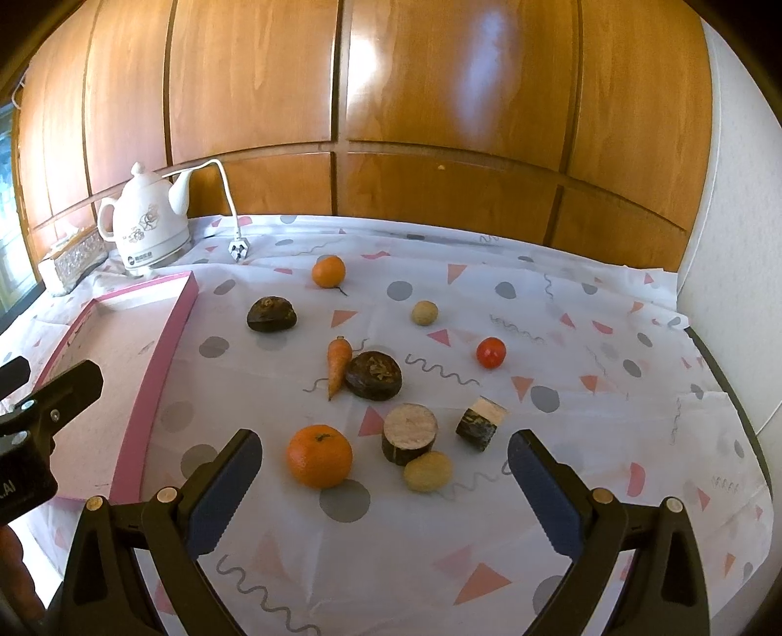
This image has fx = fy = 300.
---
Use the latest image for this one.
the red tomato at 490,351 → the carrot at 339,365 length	130 mm
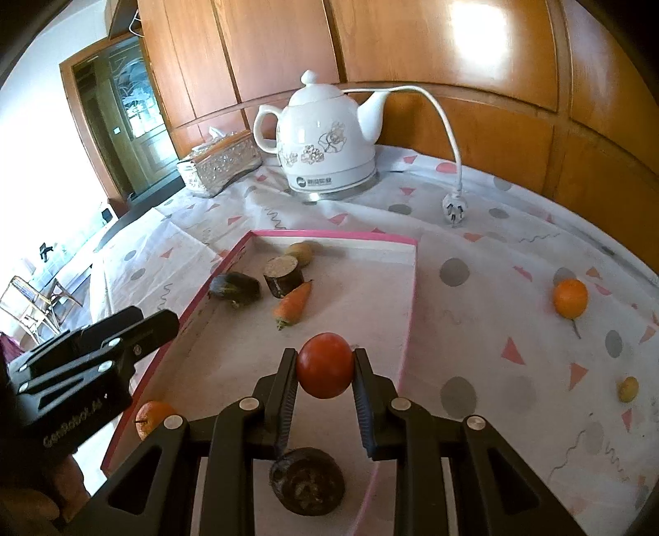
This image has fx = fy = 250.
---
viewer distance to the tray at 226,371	188 mm
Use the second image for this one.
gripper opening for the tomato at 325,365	24 mm
